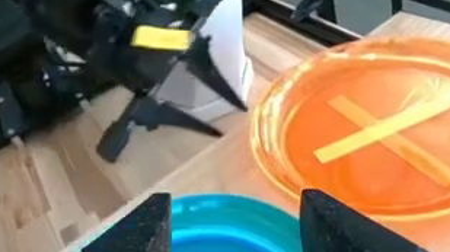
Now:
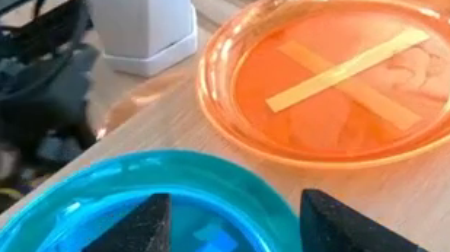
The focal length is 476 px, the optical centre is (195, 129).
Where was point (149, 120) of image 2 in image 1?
[204, 165]
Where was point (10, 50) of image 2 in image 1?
[76, 86]
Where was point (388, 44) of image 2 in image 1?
[432, 103]
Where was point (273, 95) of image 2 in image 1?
[320, 147]
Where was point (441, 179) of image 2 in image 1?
out of view
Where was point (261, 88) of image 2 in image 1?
[310, 139]
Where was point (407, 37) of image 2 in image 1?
out of view
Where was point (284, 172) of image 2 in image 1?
hidden
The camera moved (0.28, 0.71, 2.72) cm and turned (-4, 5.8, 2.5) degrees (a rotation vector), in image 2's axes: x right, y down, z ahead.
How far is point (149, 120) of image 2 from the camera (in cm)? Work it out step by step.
Same point in image 1: (204, 165)
Lens distortion: small
With the camera's turn undone = (204, 165) rotated by (4, -5.8, -2.5) degrees = (157, 132)
Shift in y = 132 - 120 = 12 px
Pixels from centre = 132 - 129 = 3 px
Depth = (focal length * move down - pixels from centre * move ahead) / shift = (476 * 0.71 - 3 * 2.72) / 12 = (337.96 - 8.16) / 12 = 329.8 / 12 = 27.5 cm
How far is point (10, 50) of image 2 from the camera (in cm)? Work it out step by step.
Same point in image 1: (76, 86)
Lens distortion: small
With the camera's turn undone = (76, 86) rotated by (4, -5.8, -2.5) degrees = (19, 57)
Shift in x = 19 - 10 = 9 px, too small to triangulate
Estimated depth ≈ 66.1 cm
